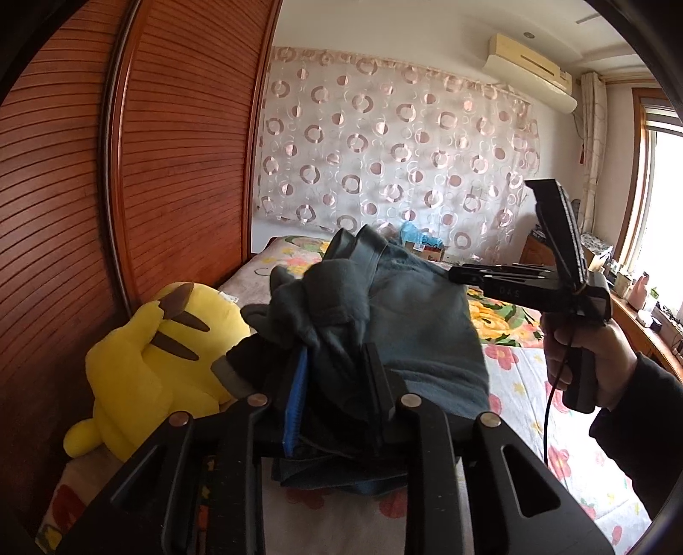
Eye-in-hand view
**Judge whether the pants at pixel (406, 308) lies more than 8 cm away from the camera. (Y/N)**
Y

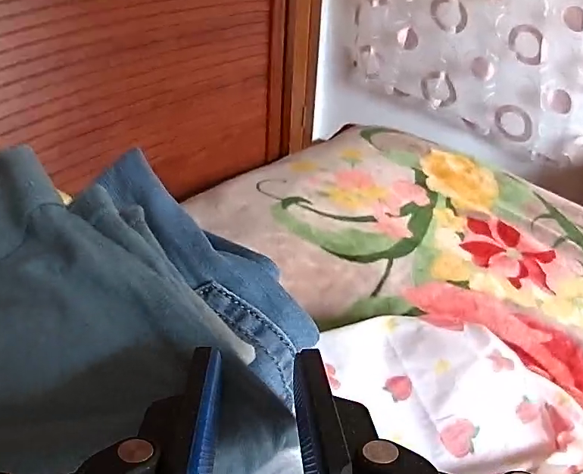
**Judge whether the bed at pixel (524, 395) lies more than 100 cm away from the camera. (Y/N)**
N

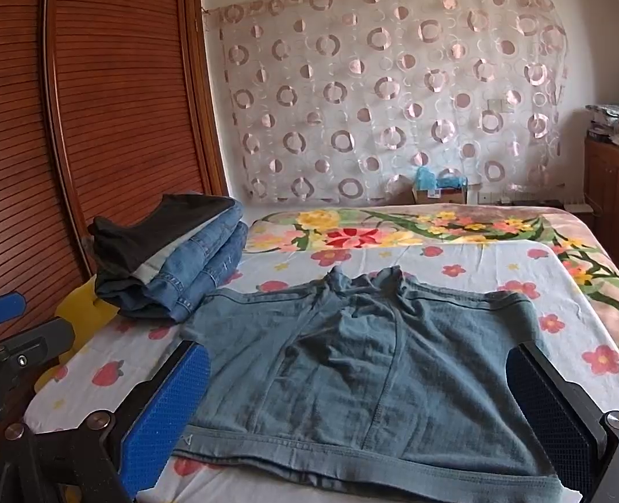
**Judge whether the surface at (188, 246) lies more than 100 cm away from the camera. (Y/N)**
N

